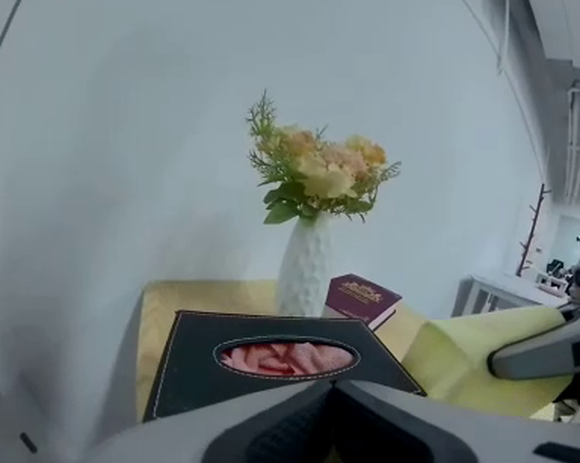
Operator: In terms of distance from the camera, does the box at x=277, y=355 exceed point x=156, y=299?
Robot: No
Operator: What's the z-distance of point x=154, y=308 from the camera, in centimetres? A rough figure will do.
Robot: 34 cm
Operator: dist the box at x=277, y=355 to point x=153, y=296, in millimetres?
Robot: 306 mm
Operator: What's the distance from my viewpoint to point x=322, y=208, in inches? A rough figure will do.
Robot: 11 in
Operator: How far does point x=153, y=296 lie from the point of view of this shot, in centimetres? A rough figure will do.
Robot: 38 cm
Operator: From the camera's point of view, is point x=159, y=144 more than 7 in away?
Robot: Yes
